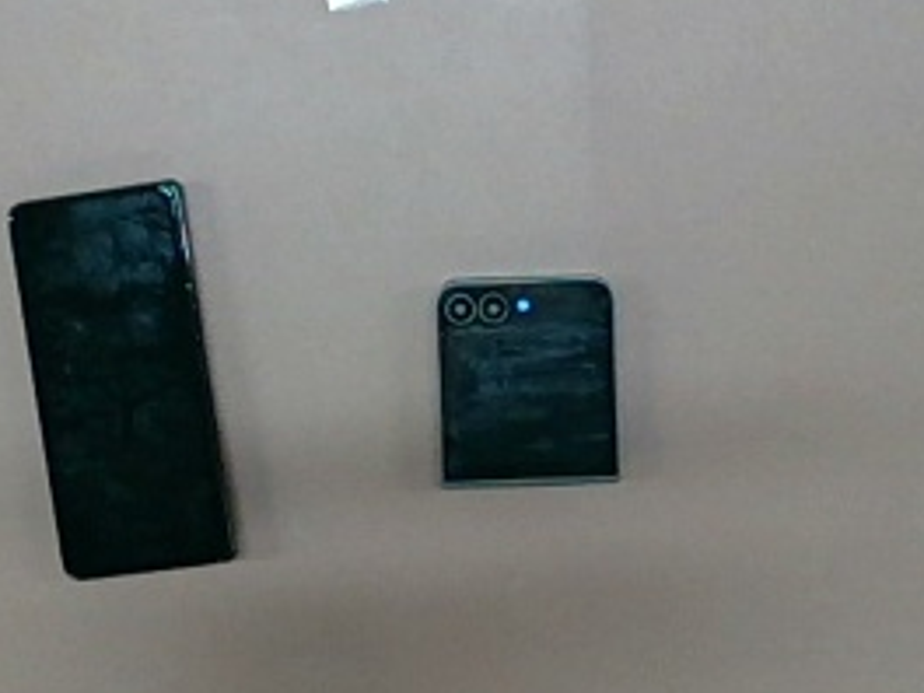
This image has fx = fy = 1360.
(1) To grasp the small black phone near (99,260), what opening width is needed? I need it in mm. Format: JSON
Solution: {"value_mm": 71}
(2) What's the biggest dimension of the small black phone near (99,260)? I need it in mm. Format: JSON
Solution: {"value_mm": 155}
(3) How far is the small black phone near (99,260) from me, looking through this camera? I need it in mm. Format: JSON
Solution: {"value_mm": 545}
